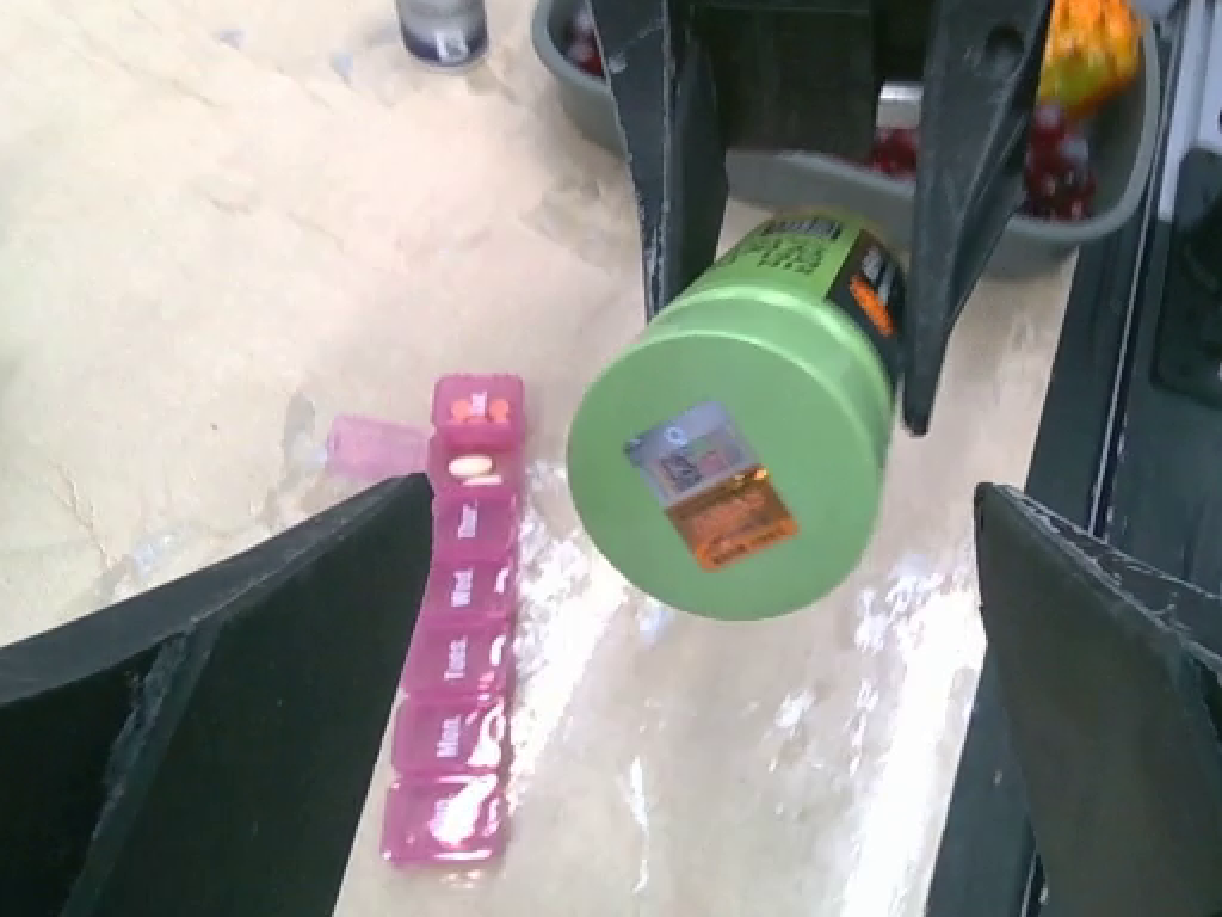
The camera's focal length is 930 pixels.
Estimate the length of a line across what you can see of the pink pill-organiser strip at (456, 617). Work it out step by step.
Actual span ≈ 19.7 cm
Edge pixels: (442, 865), (471, 377)
Span in the image = √((471 - 442)² + (865 - 377)²) = 489 px
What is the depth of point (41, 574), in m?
0.374
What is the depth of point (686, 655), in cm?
39.2
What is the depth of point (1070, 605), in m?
0.104
